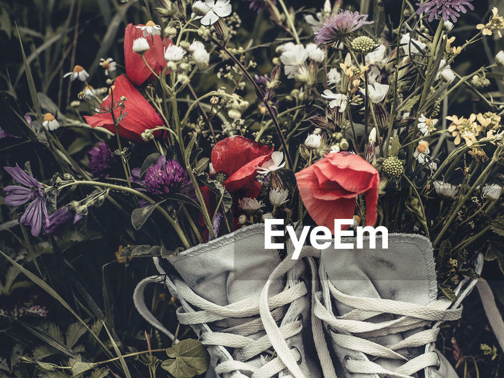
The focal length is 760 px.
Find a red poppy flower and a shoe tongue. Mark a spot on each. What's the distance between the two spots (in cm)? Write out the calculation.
Red poppy flower: pixel (339, 188), depth ≈ 44.8 cm
Shoe tongue: pixel (384, 270), depth ≈ 51.4 cm
Gap in the image plane ≈ 6.1 cm
Depth gap = 51.4 − 44.8 = 6.6 cm
Distance = √(gap in the image plane² + depth gap²) = √(6.1² + 6.6²) = 9.0 cm
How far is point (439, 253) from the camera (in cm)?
51.3
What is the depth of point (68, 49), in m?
0.690
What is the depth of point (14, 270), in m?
0.575
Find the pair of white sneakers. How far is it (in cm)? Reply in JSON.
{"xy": [338, 352], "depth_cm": 53.4}
